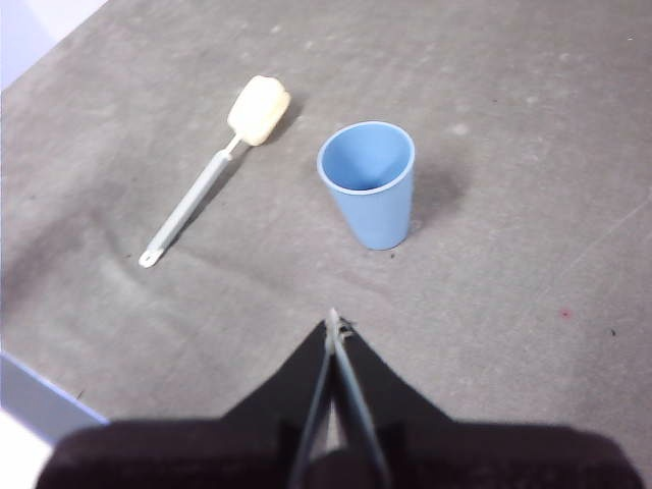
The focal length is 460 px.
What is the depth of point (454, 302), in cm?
41.5
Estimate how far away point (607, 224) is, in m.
0.424
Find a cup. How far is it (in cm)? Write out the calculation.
Position in the image: (365, 162)
Edges: (360, 243), (367, 121)
Size in the image = √((367 − 360)² + (243 − 121)²) = 122 px
Real size ≈ 11.6 cm
Distance from the camera = focal length × real size / size in the image = 460 × 11.6 / 122 = 43.7 cm
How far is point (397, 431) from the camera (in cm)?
6.4
